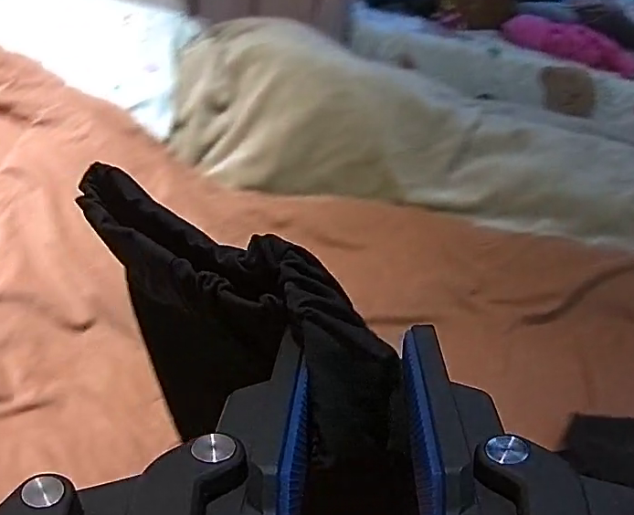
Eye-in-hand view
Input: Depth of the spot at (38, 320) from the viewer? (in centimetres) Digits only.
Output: 56.9
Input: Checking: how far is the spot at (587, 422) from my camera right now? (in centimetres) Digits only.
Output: 56.6
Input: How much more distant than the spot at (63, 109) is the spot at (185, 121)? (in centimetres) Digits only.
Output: 18.6
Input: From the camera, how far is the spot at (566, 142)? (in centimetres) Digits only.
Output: 104.2
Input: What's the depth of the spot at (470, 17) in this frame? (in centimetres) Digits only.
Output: 162.4
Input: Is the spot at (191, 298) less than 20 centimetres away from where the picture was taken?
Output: Yes.
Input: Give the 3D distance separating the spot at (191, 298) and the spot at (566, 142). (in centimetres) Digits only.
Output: 108.2
